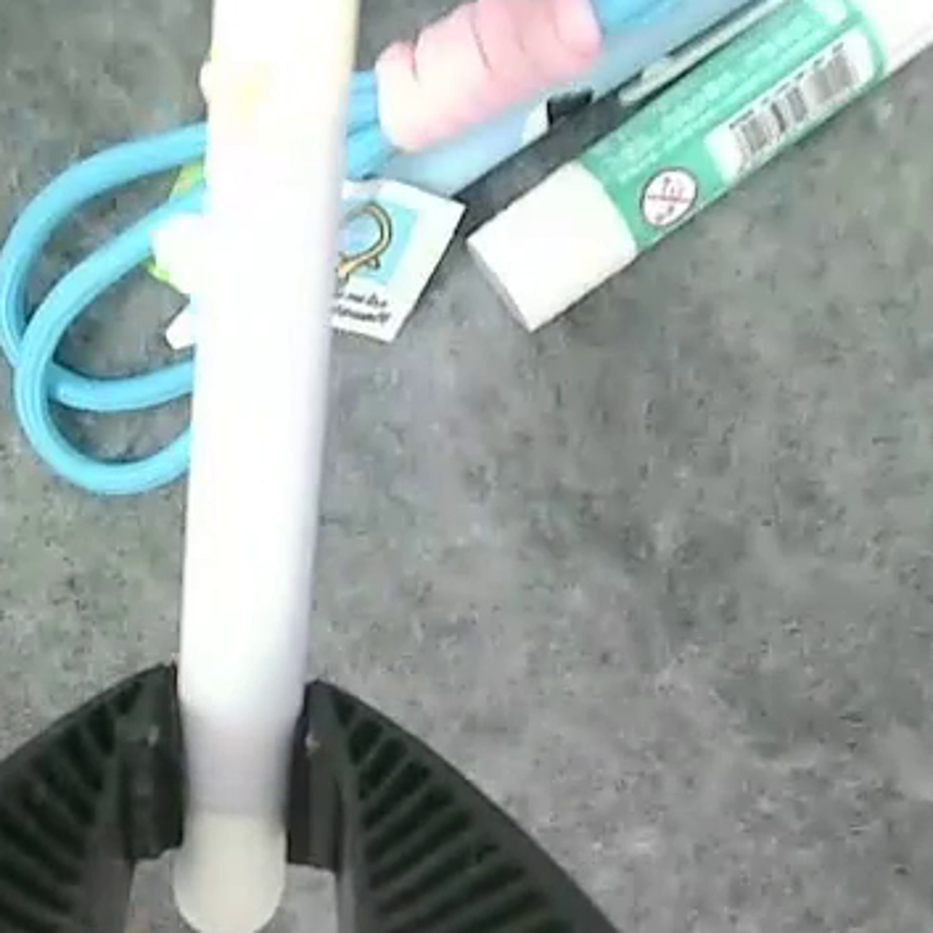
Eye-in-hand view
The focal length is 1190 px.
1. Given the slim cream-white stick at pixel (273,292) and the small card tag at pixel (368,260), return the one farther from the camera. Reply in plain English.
Of the slim cream-white stick at pixel (273,292) and the small card tag at pixel (368,260), the more distant from the viewpoint is the small card tag.
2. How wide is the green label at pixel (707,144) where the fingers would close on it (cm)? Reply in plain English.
The green label at pixel (707,144) measures 1.8 centimeters across.
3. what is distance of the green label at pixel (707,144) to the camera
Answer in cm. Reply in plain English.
The green label at pixel (707,144) appears at a camera distance of 19.1 centimeters.
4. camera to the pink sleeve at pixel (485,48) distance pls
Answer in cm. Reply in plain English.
In camera coordinates, the pink sleeve at pixel (485,48) has a depth of 16.1 centimeters.
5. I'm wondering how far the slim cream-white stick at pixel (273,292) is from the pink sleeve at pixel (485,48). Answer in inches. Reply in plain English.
As the crow flies, the pink sleeve at pixel (485,48) to the slim cream-white stick at pixel (273,292) is 2.7 inches.
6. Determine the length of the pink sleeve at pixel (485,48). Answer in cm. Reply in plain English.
Measured end to end, the pink sleeve at pixel (485,48) is approximately 3.1 centimeters.
